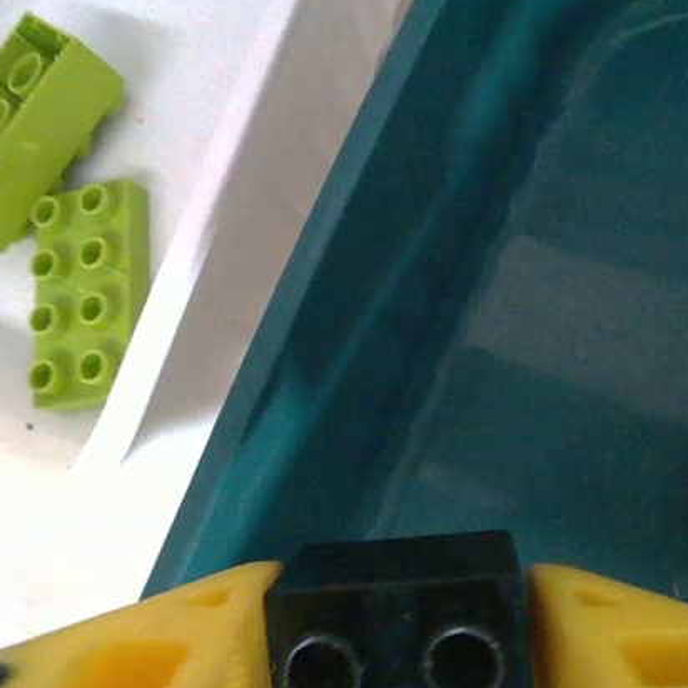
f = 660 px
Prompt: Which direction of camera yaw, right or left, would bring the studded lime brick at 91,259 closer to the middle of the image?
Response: Left

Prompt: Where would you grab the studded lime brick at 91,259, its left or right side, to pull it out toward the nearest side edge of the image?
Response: Left

